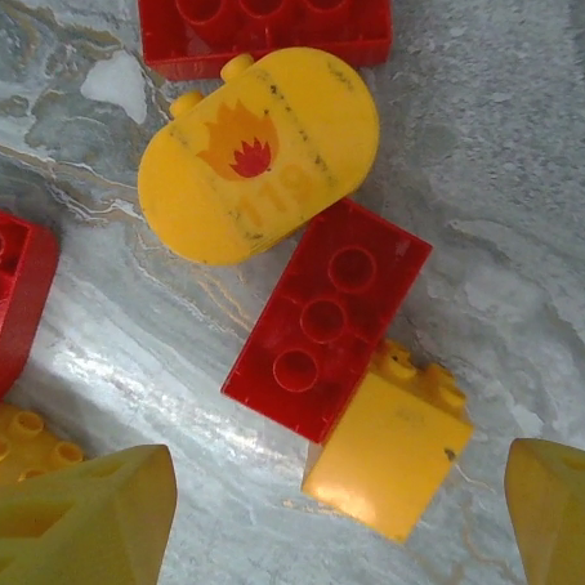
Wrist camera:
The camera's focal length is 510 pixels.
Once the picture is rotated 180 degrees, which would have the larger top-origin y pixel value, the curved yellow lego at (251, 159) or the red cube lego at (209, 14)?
The red cube lego
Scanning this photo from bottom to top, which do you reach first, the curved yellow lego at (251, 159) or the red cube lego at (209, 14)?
The curved yellow lego
